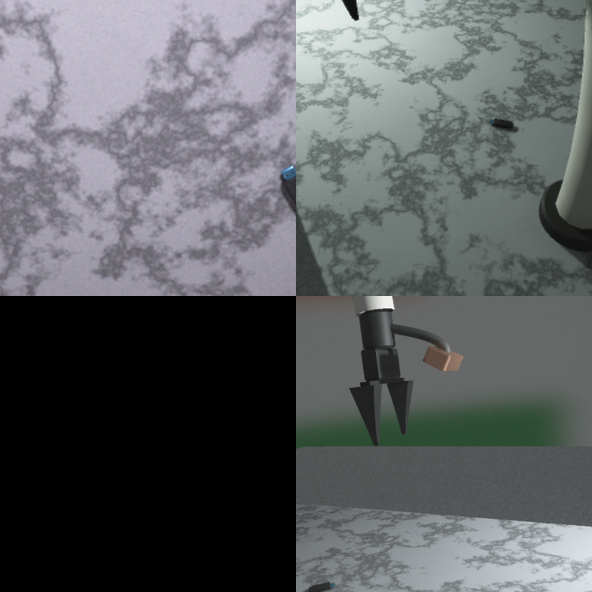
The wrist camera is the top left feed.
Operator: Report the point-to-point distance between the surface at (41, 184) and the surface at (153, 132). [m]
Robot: Estimated: 0.078m.
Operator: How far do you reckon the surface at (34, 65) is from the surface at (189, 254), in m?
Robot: Around 0.163m, point to point.
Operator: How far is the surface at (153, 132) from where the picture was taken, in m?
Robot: Somewhere near 0.320m.
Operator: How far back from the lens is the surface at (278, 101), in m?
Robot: Around 0.318m.
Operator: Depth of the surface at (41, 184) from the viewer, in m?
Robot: Its depth is about 0.329m.
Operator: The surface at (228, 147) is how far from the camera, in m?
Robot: 0.328m.
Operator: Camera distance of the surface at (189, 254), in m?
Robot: I'd say 0.360m.
